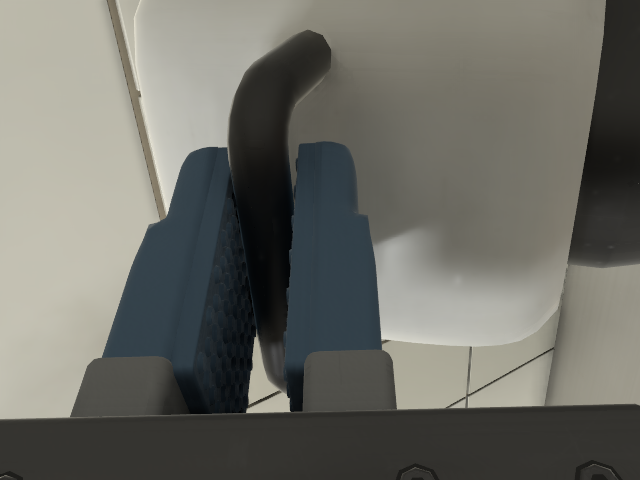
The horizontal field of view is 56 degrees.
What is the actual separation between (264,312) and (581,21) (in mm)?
84

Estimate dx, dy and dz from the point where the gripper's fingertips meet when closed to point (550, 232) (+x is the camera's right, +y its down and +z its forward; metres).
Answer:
(0.061, 0.004, 0.005)

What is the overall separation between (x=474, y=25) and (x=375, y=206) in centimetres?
4.4

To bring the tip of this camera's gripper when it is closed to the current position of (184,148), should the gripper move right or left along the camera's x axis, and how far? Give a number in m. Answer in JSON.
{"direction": "left", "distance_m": 0.025}

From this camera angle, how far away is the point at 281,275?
117 mm

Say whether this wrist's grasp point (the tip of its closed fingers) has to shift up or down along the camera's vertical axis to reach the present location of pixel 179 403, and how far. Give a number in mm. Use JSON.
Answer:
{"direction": "down", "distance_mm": 28}

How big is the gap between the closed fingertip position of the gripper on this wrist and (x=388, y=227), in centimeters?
2.7

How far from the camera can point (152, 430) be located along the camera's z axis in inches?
2.63

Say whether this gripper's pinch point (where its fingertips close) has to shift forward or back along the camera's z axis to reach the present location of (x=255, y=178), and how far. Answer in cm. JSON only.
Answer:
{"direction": "back", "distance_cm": 2.5}

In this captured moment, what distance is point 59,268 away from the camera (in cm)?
40.1

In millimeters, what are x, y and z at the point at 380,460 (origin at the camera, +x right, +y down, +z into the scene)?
(6, 23, 63)

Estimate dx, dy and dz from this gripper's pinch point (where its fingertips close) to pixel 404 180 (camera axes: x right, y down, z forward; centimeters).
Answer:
(2.8, -0.8, 0.2)

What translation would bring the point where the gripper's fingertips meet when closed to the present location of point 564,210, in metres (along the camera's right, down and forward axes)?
(0.064, -0.001, 0.004)

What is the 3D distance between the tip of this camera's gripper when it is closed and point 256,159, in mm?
28

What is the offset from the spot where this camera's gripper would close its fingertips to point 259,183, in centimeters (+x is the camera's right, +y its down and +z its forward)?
(-0.2, -0.5, -2.5)

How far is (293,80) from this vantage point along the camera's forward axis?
4.25 inches

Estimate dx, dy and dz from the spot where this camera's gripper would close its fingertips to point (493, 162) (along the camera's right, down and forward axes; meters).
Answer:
(0.046, -0.011, -0.004)

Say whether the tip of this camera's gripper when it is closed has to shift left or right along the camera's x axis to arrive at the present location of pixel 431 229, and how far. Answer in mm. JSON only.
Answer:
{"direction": "right", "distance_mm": 35}

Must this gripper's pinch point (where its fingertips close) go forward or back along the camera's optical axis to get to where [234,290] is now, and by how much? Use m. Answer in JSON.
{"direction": "back", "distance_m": 0.021}

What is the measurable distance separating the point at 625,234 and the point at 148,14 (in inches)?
5.07
